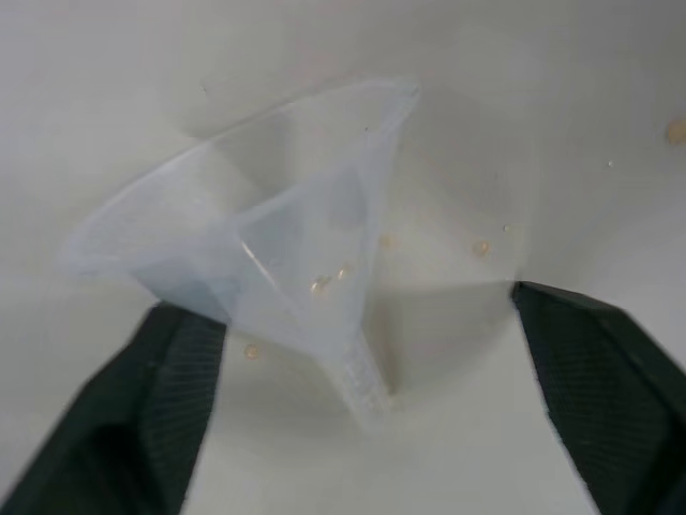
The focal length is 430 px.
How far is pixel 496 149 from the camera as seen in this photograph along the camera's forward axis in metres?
0.092

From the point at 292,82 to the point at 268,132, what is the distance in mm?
14

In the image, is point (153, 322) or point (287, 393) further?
point (287, 393)

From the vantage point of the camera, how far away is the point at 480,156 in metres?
0.093

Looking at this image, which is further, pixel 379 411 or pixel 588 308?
pixel 379 411

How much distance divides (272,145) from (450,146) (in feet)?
0.128

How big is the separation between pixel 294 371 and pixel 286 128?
0.180 feet

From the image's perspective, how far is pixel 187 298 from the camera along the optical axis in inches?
3.13

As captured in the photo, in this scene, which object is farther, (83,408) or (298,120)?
(298,120)

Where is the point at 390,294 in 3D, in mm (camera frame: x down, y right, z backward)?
(8, 12, -103)

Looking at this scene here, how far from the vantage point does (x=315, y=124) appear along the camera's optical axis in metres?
0.090

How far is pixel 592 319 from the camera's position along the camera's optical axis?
0.238ft

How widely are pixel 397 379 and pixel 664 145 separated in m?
0.079

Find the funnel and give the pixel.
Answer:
[268, 232]

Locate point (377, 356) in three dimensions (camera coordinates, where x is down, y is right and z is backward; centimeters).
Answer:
(2.2, 0.8, -9.7)

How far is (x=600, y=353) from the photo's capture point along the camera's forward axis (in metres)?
0.070

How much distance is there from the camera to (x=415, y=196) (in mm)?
97

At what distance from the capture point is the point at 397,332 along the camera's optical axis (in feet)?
0.343
